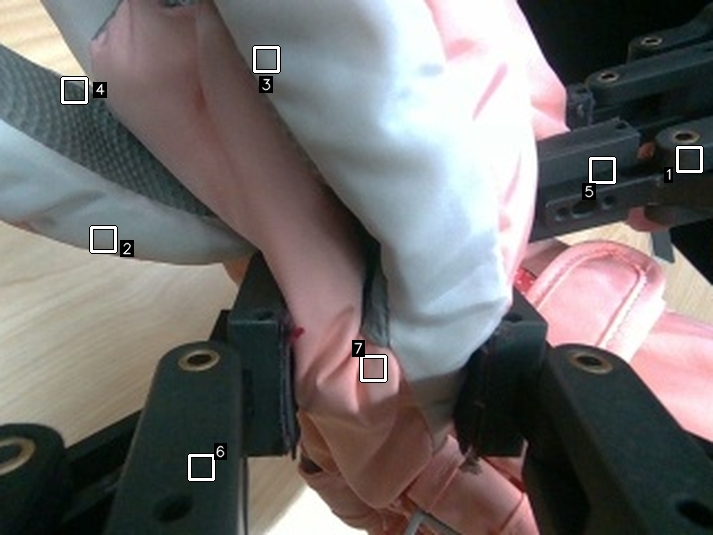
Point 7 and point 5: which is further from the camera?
point 5

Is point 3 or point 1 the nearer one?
point 3

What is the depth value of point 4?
0.08 meters

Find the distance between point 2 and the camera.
0.08 meters

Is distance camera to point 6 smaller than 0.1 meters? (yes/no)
yes

